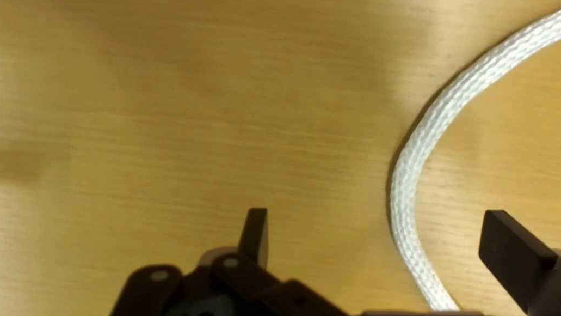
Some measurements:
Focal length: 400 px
<question>What's the distance to the point at 556,229 from the camera position (cm)?</question>
<answer>21.9</answer>
<question>Please compute the straight-line distance between the point at 548,218 and the point at 556,229. Use cm.</question>
<answer>0.9</answer>
<question>I'd like the distance from the camera to the point at 435,132. Use cm.</question>
<answer>20.9</answer>
<question>what depth is the point at 395,57 at
Use cm.</question>
<answer>20.6</answer>
